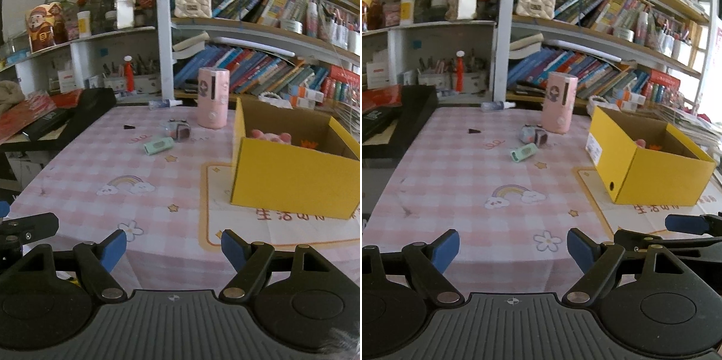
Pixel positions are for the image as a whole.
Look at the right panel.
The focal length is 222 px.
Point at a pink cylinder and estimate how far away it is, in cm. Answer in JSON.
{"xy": [559, 104], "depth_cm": 56.4}
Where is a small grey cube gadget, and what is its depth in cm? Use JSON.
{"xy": [533, 135], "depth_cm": 51.6}
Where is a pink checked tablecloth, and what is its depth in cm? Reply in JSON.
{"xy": [466, 188], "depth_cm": 38.0}
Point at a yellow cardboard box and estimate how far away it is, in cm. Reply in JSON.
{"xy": [659, 170], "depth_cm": 33.5}
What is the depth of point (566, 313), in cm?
5.3
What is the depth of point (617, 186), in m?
0.373
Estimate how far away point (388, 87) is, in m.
0.653
